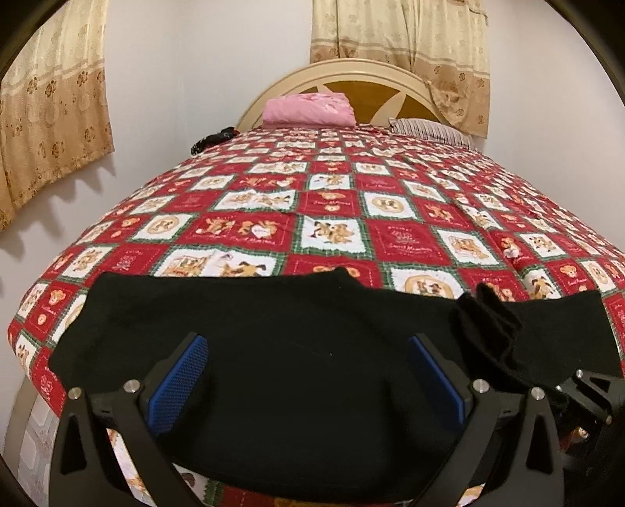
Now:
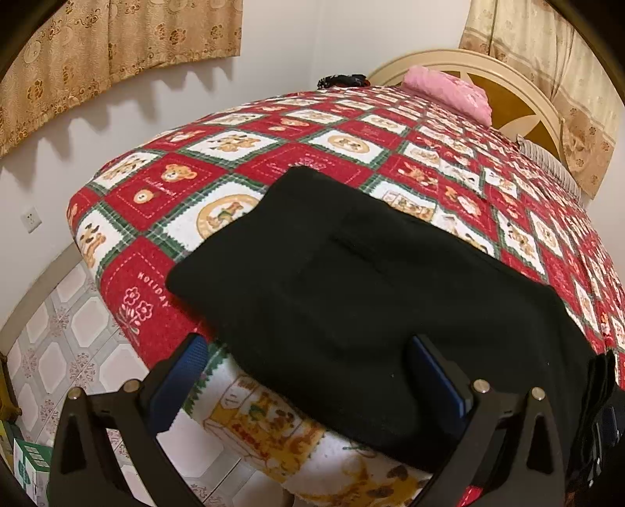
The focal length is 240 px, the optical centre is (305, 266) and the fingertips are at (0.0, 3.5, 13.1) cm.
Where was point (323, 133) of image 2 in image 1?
[147, 224]
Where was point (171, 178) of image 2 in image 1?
[53, 302]
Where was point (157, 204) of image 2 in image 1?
[48, 322]
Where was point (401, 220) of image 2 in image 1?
[155, 285]
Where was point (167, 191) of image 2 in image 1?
[52, 312]
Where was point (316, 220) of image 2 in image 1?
[103, 309]
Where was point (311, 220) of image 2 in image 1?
[100, 311]
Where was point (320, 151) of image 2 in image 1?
[137, 244]
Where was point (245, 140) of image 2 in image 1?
[92, 256]
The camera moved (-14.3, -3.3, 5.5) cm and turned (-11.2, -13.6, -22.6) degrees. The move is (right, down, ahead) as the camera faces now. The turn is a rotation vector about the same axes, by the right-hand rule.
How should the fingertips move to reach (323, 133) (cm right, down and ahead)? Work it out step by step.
Same point in image 1: (147, 224)
Lens distortion: too large to triangulate
Estimated depth: about 28.2 cm
Right of the camera: about 2.3 cm
Down from the camera: about -17.5 cm
Offset = (right, down, depth) - fingertips = (2.3, -17.5, 28.2) - (0.0, 3.5, 13.1) = (2.3, -21.0, 15.1) cm
Between the fingers? no
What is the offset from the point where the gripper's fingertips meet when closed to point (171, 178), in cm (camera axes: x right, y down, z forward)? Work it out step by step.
Same point in image 1: (53, 302)
Lens distortion: too large to triangulate
Estimated depth: about 18.7 cm
Right of the camera: about -12.5 cm
Down from the camera: about -8.1 cm
Offset = (right, down, depth) - fingertips = (-12.5, -8.1, 18.7) - (0.0, 3.5, 13.1) = (-12.5, -11.6, 5.6) cm
Between the fingers? no
